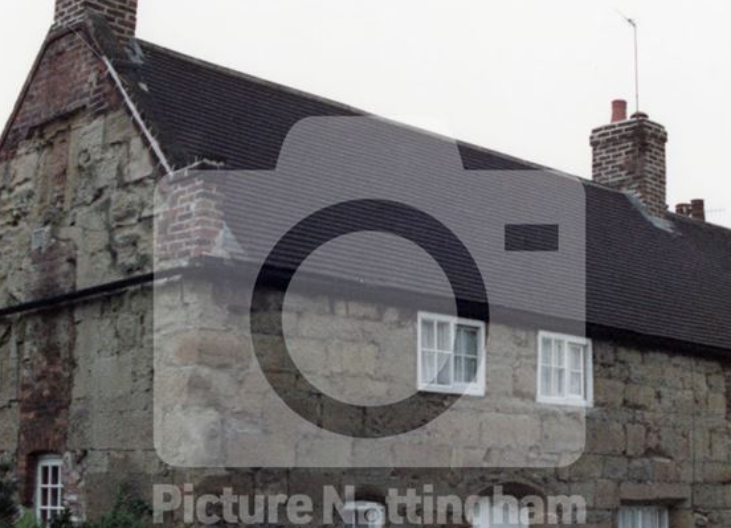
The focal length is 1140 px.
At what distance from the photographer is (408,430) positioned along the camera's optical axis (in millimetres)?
12021

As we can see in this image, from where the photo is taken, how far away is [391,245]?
1286cm

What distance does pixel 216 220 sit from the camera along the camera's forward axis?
11.0m

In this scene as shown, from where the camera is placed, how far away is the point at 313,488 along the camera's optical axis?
11.1 metres

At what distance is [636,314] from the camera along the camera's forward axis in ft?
49.9

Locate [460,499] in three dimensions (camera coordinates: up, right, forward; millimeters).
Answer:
(-2605, 1046, 12435)

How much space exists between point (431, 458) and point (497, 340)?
1.75m

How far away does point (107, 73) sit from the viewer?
12.9m

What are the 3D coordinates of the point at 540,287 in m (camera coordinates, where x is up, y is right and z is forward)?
(-0.30, 2.19, 14.18)

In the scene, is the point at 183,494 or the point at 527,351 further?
the point at 527,351

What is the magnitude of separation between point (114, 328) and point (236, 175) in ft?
6.76

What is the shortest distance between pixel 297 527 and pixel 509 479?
3.05m

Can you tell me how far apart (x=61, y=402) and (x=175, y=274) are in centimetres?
268

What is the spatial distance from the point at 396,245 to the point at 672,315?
5.13 m

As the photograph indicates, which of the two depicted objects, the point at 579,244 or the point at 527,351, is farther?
the point at 579,244

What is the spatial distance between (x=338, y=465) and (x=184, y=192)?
3.11 meters

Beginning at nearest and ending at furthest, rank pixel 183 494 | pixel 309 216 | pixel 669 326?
pixel 183 494, pixel 309 216, pixel 669 326

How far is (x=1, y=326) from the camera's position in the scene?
45.4 ft

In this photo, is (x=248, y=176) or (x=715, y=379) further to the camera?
(x=715, y=379)

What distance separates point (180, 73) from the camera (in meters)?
14.0

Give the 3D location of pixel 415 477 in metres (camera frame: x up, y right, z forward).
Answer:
(-2.27, 0.53, 12.01)

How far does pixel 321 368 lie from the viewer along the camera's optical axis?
1135 centimetres

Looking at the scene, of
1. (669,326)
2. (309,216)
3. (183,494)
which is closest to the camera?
(183,494)
